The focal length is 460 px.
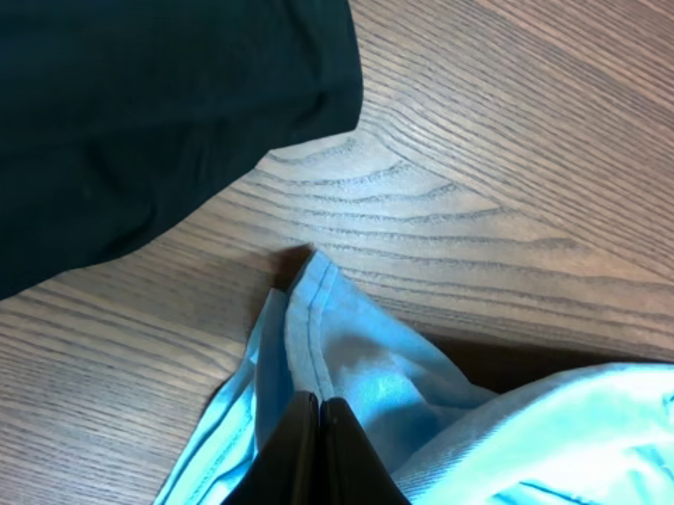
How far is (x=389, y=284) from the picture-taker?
25.3 centimetres

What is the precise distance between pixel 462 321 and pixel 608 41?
17.7 cm

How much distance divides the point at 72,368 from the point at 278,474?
8.21 inches

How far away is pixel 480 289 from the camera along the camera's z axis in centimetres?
26.5

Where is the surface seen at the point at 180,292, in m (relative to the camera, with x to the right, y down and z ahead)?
(-0.080, 0.020, 0.230)

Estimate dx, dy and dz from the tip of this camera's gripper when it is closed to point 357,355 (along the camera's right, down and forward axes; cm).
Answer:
(1.4, 2.0, 14.2)

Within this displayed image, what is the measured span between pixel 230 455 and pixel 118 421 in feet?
0.202

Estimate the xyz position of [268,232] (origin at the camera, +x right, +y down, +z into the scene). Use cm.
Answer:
(-3.5, -1.0, 23.5)

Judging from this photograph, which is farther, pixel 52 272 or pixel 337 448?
pixel 52 272

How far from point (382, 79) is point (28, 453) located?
26.4 cm

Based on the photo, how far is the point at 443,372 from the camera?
26.1 cm

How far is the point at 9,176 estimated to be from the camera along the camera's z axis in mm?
183

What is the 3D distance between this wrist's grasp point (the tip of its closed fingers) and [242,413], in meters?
0.163

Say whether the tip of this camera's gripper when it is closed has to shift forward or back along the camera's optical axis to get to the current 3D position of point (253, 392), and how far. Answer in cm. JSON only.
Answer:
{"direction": "forward", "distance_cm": 13.7}

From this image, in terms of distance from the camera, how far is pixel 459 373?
10.53 inches

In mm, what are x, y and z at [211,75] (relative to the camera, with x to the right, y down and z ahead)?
(-55, -77, 196)

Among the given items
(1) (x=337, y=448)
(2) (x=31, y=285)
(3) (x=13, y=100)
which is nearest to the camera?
(1) (x=337, y=448)

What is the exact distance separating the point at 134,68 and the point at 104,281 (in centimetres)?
10.2

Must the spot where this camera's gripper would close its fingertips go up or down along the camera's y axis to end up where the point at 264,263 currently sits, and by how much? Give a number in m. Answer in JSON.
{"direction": "up", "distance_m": 0.028}

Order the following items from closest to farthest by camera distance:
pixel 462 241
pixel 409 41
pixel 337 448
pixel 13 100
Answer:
pixel 337 448, pixel 13 100, pixel 409 41, pixel 462 241

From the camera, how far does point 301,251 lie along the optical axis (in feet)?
0.787

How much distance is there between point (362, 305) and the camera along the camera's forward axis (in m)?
0.248

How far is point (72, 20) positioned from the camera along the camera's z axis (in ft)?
0.607

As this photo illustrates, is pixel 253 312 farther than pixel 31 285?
Yes

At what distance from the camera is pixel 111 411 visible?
0.232 meters

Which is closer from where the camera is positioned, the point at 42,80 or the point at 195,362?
the point at 42,80

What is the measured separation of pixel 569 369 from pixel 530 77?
0.579ft
